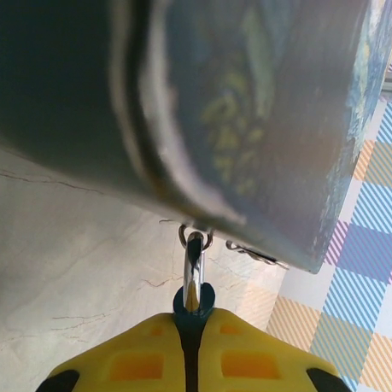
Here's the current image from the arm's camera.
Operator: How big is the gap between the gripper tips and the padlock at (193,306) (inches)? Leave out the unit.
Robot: 0.4
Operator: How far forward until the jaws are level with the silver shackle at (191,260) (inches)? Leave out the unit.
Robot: 0.3
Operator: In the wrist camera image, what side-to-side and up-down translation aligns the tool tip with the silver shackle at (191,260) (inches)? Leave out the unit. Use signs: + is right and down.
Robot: +0.0, -0.7
